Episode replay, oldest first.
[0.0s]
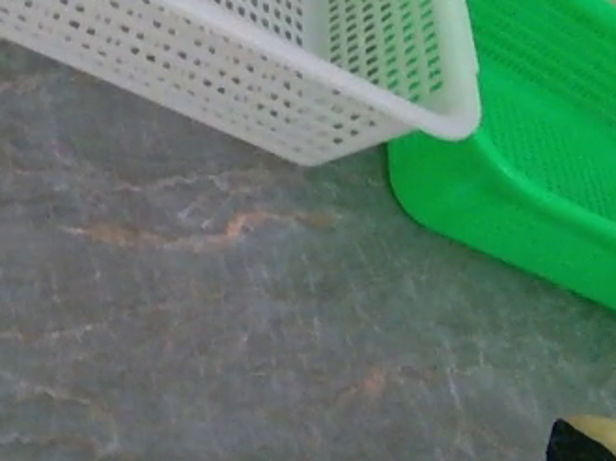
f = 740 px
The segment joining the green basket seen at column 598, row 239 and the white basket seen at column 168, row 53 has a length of 10.7 inches.
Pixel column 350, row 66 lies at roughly 18.9 inches from the camera.
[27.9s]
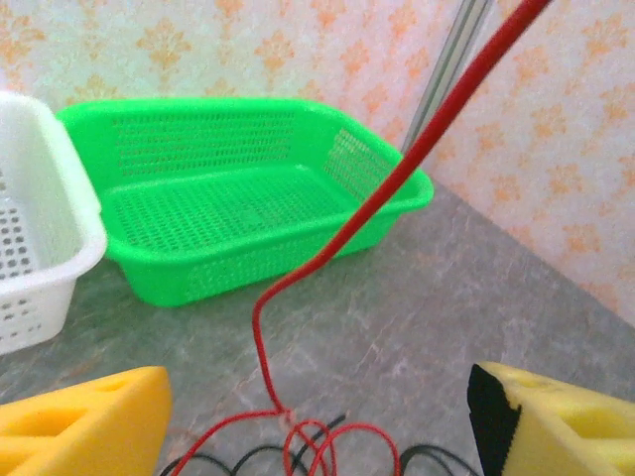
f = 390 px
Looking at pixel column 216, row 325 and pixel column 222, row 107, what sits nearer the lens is pixel column 216, row 325.
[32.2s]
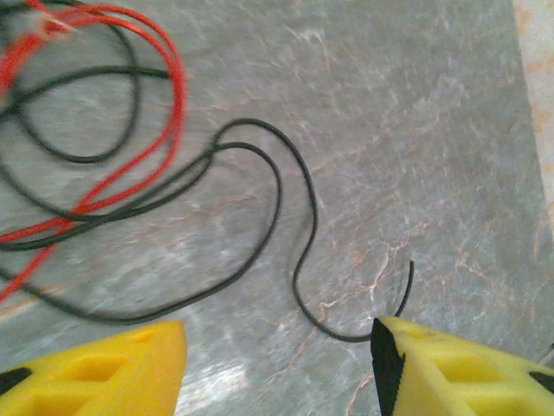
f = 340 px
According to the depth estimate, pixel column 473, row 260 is 13.0 inches from the camera.
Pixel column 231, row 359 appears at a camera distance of 7.5 inches.
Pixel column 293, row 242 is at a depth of 8.6 inches.
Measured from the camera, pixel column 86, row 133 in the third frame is 6.4 inches away.
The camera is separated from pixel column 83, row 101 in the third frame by 6.4 inches.
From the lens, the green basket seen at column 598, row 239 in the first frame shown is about 17.8 inches away.
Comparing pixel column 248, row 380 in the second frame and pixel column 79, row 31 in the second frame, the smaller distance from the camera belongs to pixel column 248, row 380 in the second frame.
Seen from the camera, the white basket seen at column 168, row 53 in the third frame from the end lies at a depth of 13.5 inches.
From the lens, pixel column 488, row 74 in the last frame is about 15.0 inches away.
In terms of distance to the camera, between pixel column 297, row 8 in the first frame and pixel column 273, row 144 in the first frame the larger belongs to pixel column 297, row 8 in the first frame.
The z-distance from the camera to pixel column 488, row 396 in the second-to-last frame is 3.2 inches.
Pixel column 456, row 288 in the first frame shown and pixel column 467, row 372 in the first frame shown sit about 2.2 inches from each other.
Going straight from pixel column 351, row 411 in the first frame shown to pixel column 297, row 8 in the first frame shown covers 11.4 inches.
